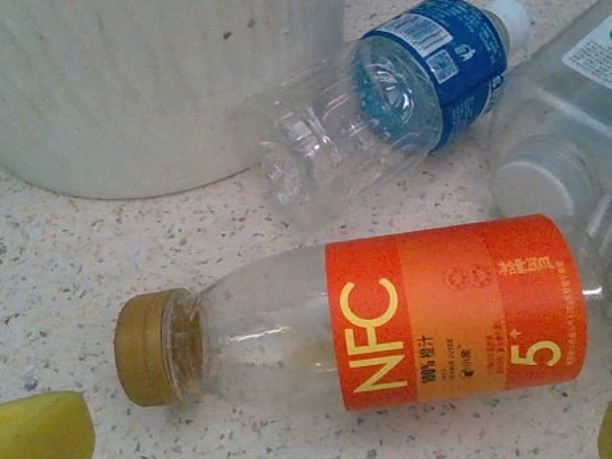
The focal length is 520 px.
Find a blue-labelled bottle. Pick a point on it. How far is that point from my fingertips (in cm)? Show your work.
Where the fingertips would meet: at (344, 422), depth ≈ 9.3 cm
Blue-labelled bottle: at (359, 120), depth ≈ 20.8 cm
Ahead = object depth − fingertip depth = 20.8 − 9.3 = 11.5 cm
Right of the fingertips ≈ 0.8 cm
Down from the fingertips ≈ -8.0 cm
Total distance = √(ahead² + right² + down²) = √(11.5² + 0.8² + (-8.0)²) = 14.0 cm
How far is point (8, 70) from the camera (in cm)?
18.6
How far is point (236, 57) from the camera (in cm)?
20.7
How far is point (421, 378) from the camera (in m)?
0.159
